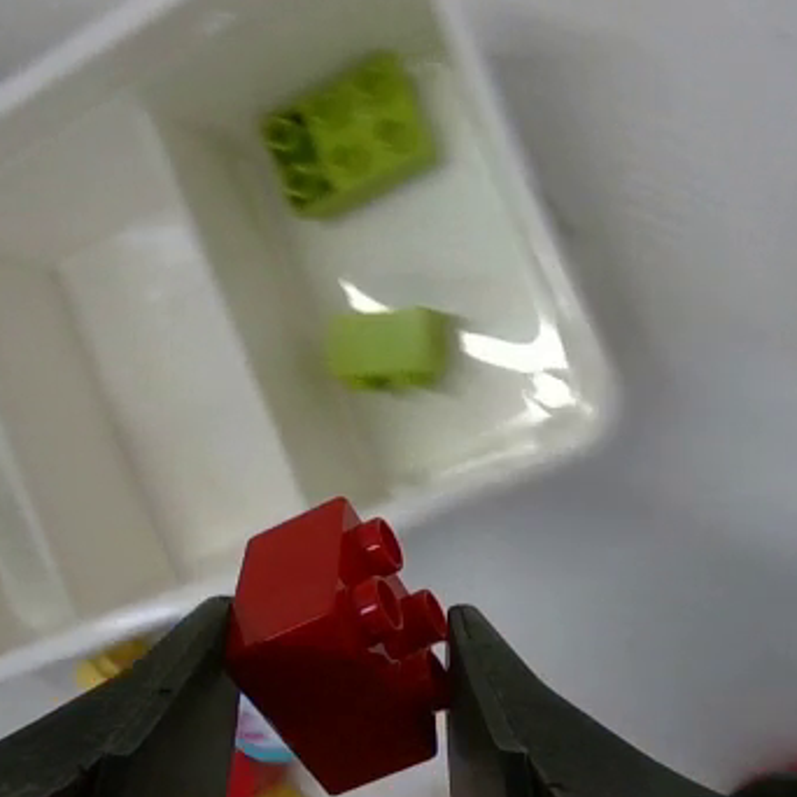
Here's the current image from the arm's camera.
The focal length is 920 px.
The breadth of the red plastic brick @ column 334, row 660 is about 0.031 m.
The estimated depth of the narrow white divided tray @ column 8, row 404 from the camera is 0.289 m.
The red plastic brick @ column 334, row 660 appears at a camera distance of 0.129 m.
A string stretched from the narrow white divided tray @ column 8, row 404 to the red plastic brick @ column 334, row 660 would measure 0.201 m.
